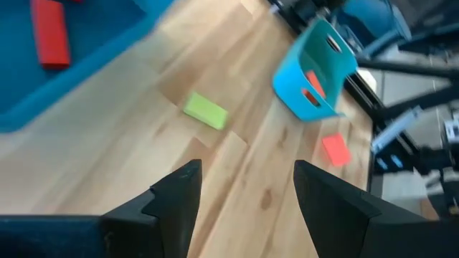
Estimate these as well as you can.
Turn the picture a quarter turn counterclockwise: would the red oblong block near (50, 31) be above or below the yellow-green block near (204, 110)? below
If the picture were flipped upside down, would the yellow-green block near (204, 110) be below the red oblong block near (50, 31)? no
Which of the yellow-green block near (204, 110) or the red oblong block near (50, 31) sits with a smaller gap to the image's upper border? the red oblong block
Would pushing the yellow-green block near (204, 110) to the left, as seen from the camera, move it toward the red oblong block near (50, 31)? yes
